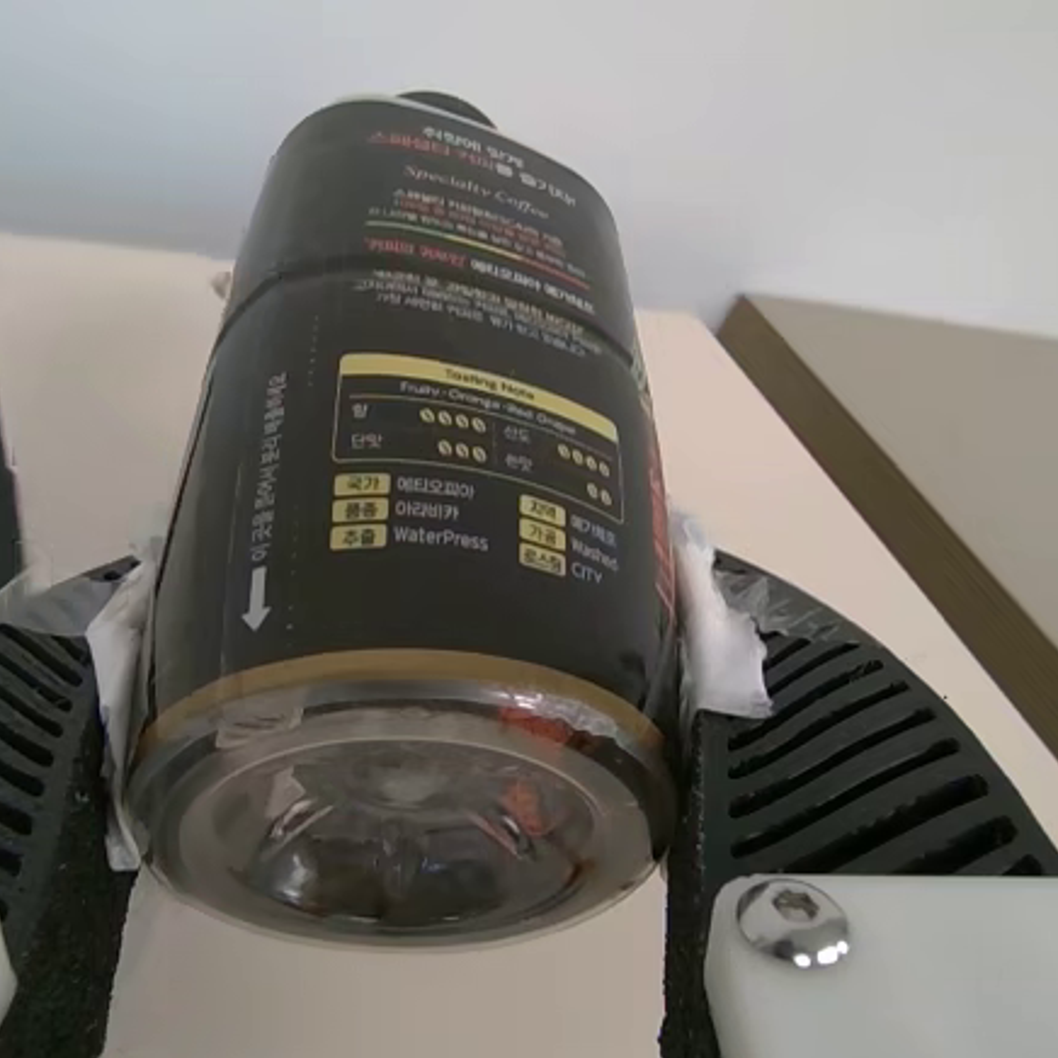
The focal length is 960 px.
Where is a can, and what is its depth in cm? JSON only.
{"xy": [411, 644], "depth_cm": 8.4}
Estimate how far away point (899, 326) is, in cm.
54.1
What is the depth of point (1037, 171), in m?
0.52
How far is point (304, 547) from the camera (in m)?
0.09
